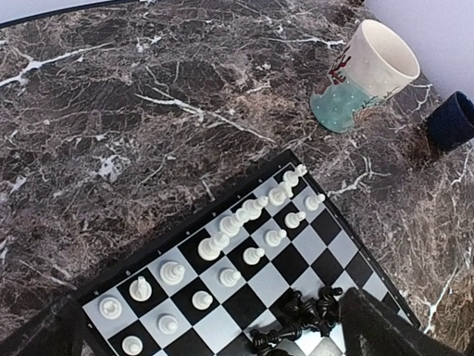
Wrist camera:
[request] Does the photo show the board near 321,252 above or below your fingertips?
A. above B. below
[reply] A. above
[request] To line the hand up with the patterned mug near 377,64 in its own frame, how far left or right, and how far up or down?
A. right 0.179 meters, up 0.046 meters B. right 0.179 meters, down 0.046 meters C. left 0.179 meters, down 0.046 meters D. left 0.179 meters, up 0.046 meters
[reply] A. right 0.179 meters, up 0.046 meters
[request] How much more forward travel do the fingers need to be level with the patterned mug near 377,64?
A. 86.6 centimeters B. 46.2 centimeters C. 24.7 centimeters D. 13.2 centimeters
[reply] C. 24.7 centimeters
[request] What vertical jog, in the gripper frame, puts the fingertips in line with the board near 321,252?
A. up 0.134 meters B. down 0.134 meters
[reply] B. down 0.134 meters
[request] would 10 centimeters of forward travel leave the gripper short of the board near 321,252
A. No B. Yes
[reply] B. Yes
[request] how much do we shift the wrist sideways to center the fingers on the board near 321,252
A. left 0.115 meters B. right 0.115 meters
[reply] B. right 0.115 meters
